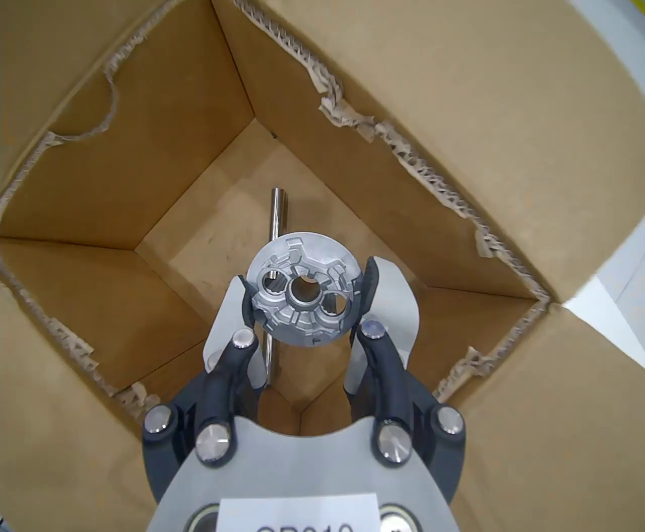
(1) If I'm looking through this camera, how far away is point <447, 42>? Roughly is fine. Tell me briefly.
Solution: The range from the camera to point <447, 42> is 5 inches.
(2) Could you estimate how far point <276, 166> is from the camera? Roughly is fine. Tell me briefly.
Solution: The depth of point <276, 166> is 11 inches.
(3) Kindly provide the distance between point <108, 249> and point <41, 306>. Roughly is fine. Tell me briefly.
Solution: The straight-line distance between point <108, 249> and point <41, 306> is 5 inches.
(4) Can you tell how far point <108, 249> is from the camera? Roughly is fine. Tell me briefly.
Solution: Point <108, 249> appears at a camera distance of 10 inches.
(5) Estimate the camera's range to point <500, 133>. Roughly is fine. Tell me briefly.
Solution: In this image, the depth of point <500, 133> is roughly 5 inches.
